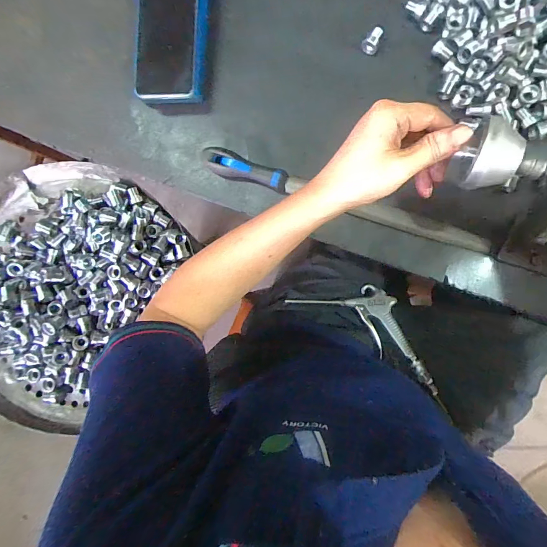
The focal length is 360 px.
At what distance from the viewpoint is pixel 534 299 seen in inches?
17.79

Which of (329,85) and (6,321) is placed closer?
(329,85)

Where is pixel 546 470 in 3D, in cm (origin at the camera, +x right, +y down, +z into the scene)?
(63.7, 45.9, 84.1)

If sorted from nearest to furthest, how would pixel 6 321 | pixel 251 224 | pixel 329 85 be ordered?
pixel 251 224, pixel 329 85, pixel 6 321

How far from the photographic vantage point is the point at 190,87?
0.461m

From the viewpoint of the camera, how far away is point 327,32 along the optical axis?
18.29 inches

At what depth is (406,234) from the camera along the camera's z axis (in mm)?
437

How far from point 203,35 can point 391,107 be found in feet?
1.049

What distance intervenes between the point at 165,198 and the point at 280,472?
924 millimetres

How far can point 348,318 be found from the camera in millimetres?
562

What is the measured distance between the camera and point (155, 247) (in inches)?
20.25

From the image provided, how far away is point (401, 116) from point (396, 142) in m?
0.018

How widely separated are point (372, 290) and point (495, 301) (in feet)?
0.585

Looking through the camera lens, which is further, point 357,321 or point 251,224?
point 357,321

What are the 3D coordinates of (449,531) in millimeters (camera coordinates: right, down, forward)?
(97, 142, 199)

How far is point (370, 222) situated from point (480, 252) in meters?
0.130

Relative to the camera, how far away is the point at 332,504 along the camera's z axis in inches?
6.68

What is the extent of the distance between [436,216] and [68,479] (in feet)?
1.466

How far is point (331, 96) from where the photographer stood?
0.459 meters

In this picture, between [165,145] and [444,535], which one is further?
[165,145]

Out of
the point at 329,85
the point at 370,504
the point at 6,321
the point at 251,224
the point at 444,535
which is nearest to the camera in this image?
the point at 370,504

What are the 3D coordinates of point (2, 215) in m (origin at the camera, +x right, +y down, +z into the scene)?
(-0.407, -0.087, 0.541)

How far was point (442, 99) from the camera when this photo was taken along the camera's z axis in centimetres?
43.3
